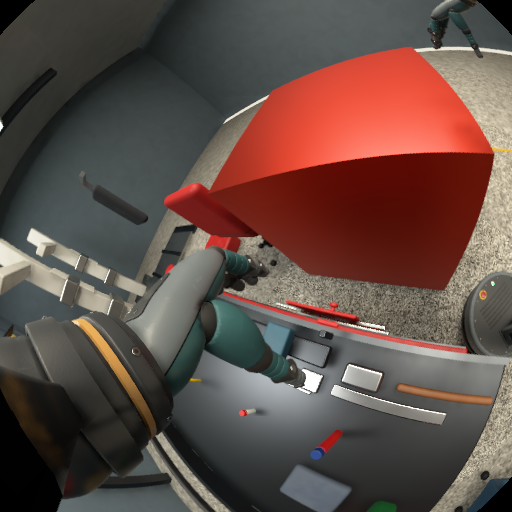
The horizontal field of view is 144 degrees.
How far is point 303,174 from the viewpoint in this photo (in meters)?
0.55

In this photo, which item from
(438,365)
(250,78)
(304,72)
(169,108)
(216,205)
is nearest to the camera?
(438,365)

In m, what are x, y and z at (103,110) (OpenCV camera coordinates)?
(-3.801, -3.627, 3.124)

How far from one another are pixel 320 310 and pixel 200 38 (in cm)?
649.6

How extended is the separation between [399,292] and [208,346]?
131.7 centimetres

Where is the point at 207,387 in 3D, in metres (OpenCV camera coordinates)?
(-0.170, 0.462, 0.599)

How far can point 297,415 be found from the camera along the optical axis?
38.8cm

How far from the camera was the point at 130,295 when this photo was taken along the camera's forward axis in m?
4.19

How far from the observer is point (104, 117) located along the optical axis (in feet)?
10.51

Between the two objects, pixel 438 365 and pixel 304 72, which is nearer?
pixel 438 365

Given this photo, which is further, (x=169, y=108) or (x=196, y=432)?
(x=169, y=108)

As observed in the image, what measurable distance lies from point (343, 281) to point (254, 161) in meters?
1.01

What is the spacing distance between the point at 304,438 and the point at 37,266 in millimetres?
2620

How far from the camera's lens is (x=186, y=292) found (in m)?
0.09

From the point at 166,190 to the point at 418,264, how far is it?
5.39 m

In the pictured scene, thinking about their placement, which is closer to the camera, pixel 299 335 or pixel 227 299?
pixel 299 335

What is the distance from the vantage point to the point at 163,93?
13.629 feet

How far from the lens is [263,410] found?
446 mm

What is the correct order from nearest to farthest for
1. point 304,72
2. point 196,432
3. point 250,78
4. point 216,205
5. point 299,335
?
point 299,335, point 196,432, point 216,205, point 304,72, point 250,78

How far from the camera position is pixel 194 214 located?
1.21 m

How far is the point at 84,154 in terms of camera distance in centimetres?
309.3

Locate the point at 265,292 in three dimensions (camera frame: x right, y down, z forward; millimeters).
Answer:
(81, 312, 1720)

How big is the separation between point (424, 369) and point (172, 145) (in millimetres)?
6112
